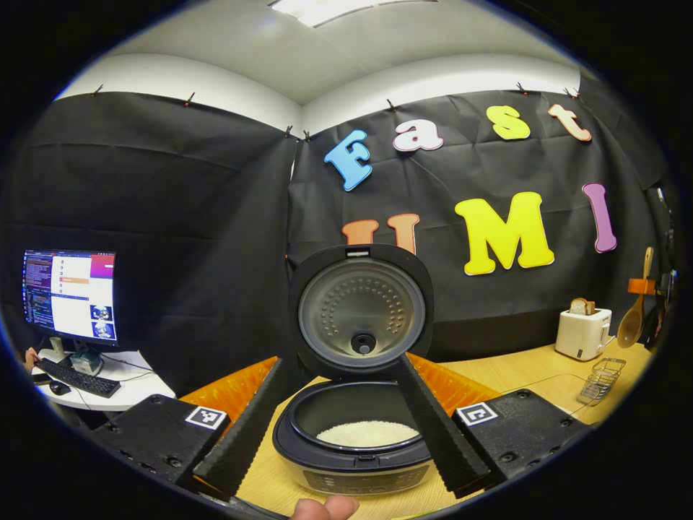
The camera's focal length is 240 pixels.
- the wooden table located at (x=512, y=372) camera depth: 463 millimeters
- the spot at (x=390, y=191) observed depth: 895 millimeters
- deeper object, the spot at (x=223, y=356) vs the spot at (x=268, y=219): the spot at (x=268, y=219)
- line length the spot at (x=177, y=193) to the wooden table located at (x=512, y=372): 1319 millimeters
